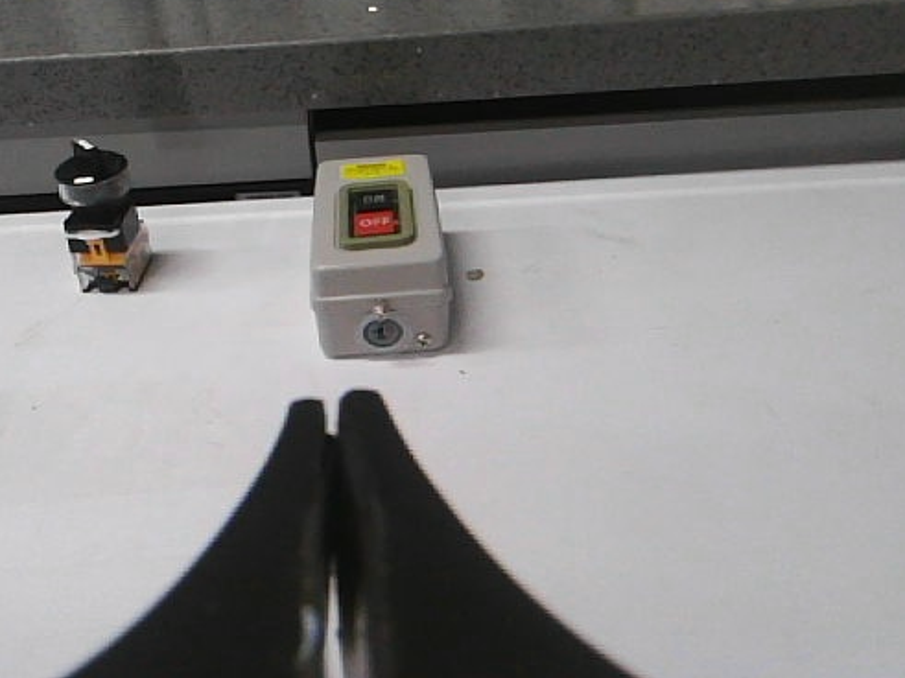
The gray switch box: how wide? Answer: Approximately 56 mm
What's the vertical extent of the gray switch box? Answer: Approximately 50 mm
